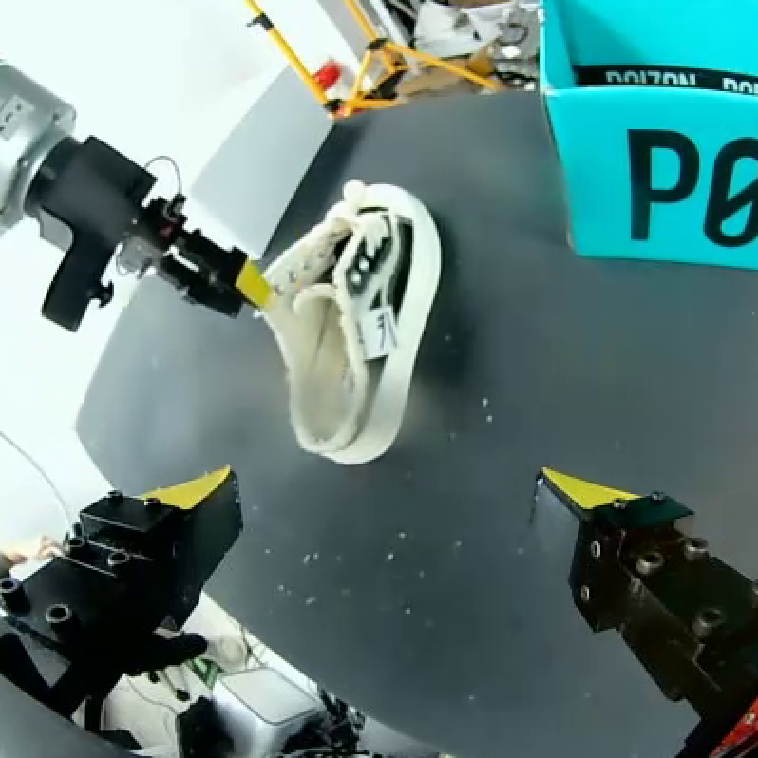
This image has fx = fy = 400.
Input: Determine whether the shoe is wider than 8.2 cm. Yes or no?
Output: Yes
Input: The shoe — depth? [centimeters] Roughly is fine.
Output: 28 cm
